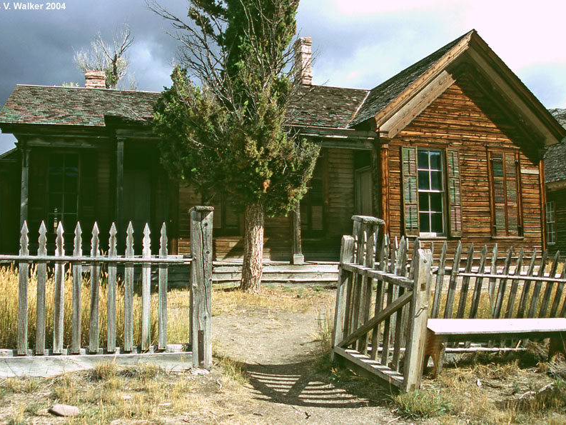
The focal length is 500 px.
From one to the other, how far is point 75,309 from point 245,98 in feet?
21.5

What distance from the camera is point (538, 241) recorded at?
13.6 meters

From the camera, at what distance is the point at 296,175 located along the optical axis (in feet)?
32.2

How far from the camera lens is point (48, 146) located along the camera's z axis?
39.7 ft

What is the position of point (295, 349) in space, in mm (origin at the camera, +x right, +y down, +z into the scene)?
(150, 1686, 6124)

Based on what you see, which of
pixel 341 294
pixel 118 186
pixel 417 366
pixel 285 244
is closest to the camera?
pixel 417 366

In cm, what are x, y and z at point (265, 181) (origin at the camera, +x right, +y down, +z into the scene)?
(-33, -60, 958)

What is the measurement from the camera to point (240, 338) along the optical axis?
21.3 ft

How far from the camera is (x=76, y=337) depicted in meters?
4.46

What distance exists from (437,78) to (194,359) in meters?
10.6

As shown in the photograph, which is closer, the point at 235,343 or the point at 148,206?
the point at 235,343

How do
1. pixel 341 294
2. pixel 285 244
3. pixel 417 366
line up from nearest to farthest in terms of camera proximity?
pixel 417 366 → pixel 341 294 → pixel 285 244

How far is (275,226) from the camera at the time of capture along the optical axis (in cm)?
1338

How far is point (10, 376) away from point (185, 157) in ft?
20.1

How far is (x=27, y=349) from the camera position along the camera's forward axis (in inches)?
174

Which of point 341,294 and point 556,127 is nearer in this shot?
point 341,294

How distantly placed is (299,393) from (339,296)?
3.98 ft

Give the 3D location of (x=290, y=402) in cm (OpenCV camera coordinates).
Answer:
(7, 162, 425)

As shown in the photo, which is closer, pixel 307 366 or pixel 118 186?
pixel 307 366

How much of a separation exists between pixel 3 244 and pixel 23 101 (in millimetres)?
4006

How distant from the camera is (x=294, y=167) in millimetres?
9718

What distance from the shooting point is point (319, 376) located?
5.03 m

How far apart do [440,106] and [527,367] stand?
9.21 meters
